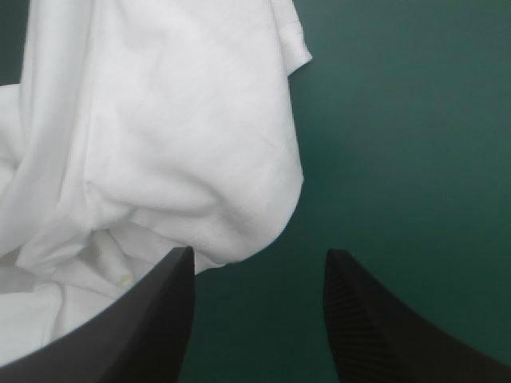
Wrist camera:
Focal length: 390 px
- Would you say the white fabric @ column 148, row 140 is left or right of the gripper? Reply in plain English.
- Left, as far as I can tell.
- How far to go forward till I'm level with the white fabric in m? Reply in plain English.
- 0.070 metres more.
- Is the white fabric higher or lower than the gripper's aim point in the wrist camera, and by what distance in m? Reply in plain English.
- Move 0.024 metres up.
